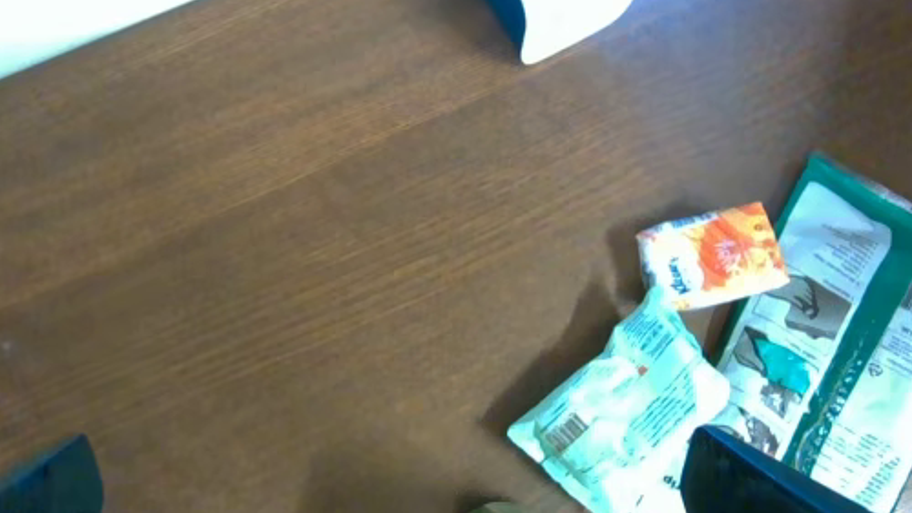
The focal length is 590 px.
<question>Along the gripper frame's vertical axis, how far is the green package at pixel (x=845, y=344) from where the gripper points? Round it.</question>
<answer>Down: 5 inches.</answer>
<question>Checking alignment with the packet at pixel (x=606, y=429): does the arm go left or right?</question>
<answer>Right.</answer>
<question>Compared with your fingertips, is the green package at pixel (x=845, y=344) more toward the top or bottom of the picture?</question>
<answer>Top.</answer>
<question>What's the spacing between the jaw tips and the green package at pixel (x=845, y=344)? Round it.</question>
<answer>15 inches.</answer>
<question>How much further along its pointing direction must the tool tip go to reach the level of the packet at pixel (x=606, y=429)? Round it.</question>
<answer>8 inches.</answer>
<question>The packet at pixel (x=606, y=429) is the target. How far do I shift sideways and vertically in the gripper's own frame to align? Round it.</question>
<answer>Right: 5 inches and down: 7 inches.</answer>
